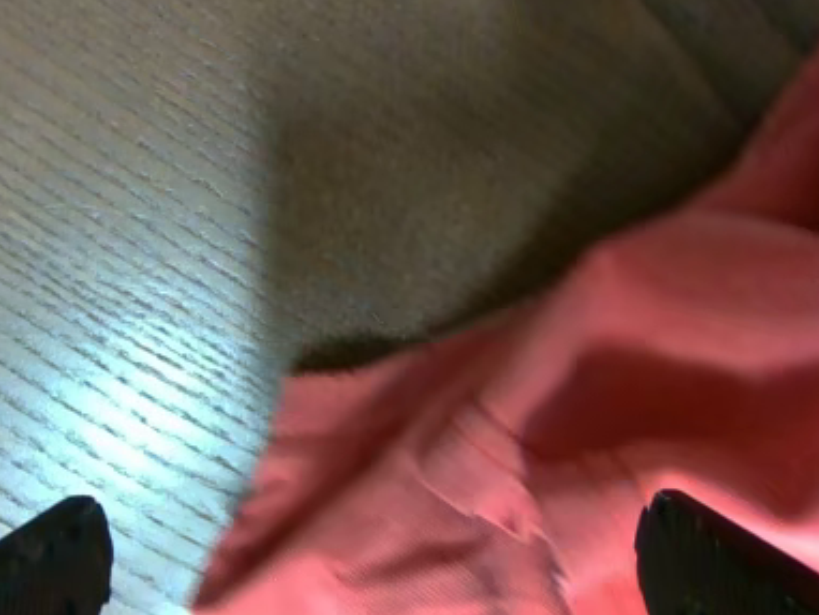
* **approach-axis distance from the fingertips to the red cloth @ (783, 356):** 2 in.
* **side shift to align with the red cloth @ (783, 356):** 3 in to the right.
